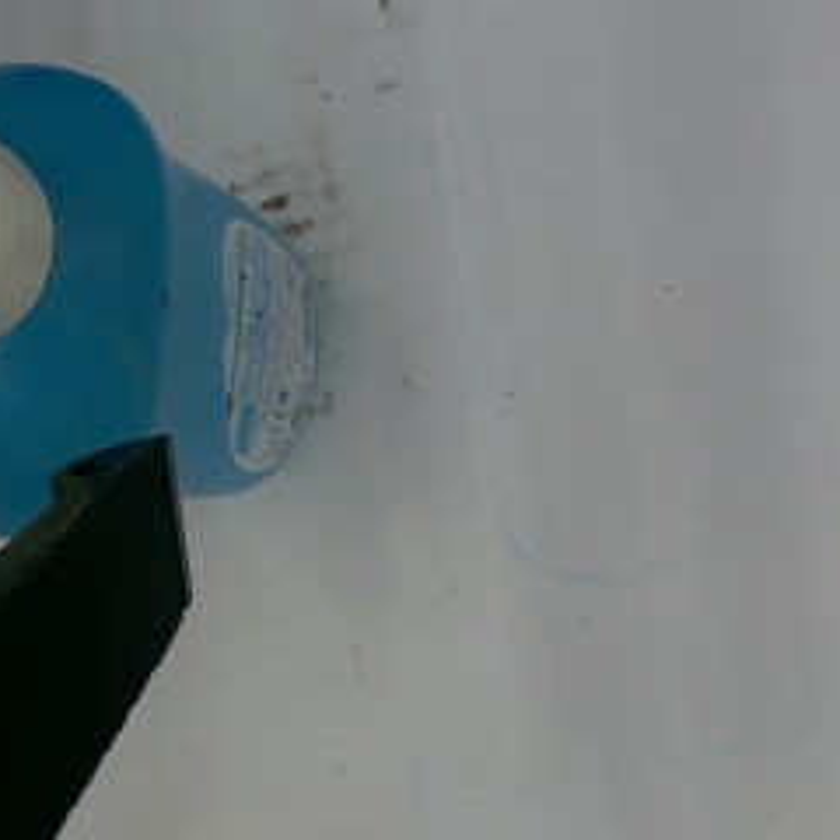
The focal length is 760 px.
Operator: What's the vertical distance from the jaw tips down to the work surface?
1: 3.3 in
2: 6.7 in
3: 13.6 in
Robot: 2
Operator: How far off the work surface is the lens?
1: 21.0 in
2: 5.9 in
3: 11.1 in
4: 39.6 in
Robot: 3
